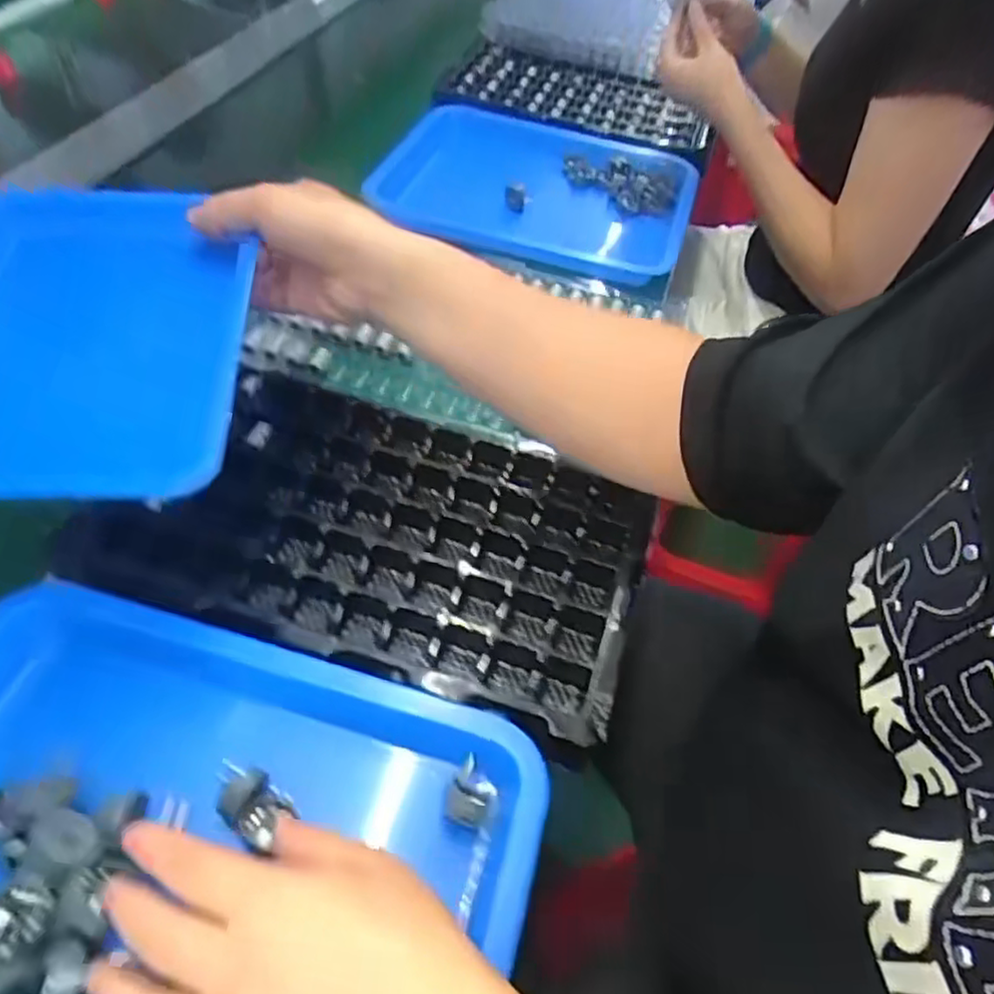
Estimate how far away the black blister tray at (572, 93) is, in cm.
93.9
